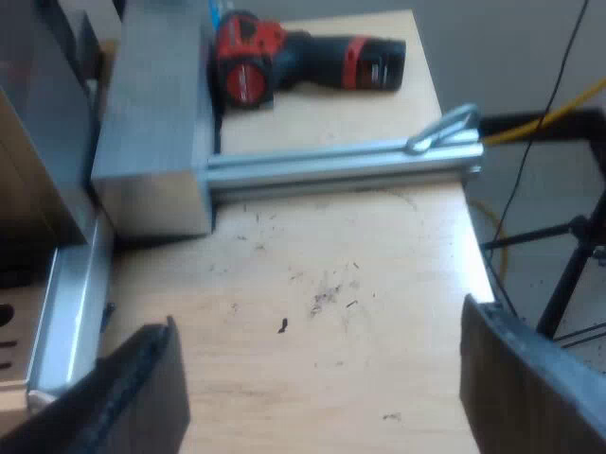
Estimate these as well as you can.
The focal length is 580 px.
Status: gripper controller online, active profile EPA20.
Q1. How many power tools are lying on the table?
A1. There is one power tool on the table.

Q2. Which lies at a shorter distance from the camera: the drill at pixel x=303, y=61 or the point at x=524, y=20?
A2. The drill at pixel x=303, y=61.

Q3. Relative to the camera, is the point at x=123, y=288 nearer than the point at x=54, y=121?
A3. No.

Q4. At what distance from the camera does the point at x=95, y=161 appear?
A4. 44.0 centimeters.

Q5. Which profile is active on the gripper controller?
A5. The active profile is EPA20.

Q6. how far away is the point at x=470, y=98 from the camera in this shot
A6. 144.7 centimeters.

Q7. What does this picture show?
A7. A worn, light wooden work surface with a red and black power tool, a metal rail and a boxy metal piece on it, seen between two dark gripper fingers.

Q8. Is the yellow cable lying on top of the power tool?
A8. No, it's off to the right.

